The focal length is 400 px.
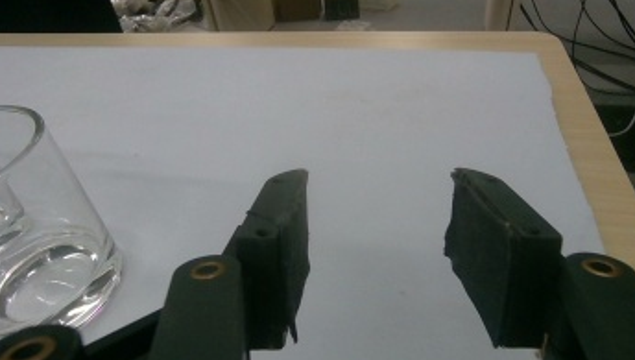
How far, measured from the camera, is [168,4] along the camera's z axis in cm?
243.1

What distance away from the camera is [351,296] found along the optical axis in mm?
186

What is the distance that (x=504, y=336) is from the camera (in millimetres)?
73

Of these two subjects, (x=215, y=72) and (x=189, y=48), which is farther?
(x=189, y=48)

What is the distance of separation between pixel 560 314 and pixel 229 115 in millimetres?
283

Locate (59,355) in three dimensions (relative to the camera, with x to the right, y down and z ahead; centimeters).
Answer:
(-3.3, 2.3, 5.4)

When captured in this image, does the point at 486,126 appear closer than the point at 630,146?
Yes

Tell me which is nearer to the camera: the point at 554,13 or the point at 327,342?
the point at 327,342

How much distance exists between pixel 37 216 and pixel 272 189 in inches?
4.55

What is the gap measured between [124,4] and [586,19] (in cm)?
261.2

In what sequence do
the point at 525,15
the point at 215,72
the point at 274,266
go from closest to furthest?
the point at 274,266 < the point at 215,72 < the point at 525,15

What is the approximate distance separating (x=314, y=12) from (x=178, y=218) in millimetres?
2276

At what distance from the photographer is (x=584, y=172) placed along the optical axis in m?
0.247

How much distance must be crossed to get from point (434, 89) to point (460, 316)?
0.193 m

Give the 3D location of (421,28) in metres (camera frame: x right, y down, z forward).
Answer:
(0.550, -0.797, 2.063)

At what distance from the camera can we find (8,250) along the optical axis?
0.155m

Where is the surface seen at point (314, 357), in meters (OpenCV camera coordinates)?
(-0.001, 0.073, 0.167)

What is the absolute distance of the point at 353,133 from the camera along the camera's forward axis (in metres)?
0.278

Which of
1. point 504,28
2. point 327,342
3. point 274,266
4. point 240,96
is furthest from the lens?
point 504,28

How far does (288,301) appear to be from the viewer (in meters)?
0.079

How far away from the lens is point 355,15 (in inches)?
88.90

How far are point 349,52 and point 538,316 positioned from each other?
13.16 inches

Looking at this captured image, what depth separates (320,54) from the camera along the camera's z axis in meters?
0.376
